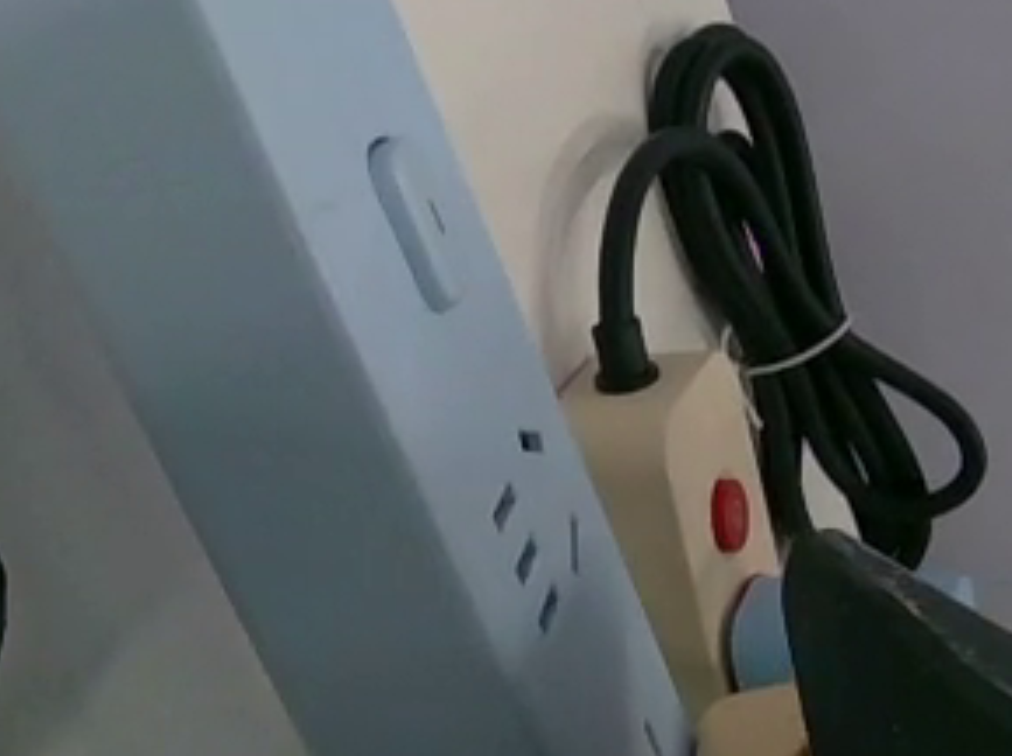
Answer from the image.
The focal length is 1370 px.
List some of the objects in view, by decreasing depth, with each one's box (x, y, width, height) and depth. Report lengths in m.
1. black coiled cable: [595, 24, 392, 543]; 0.328 m
2. beige power strip: [560, 354, 221, 360]; 0.256 m

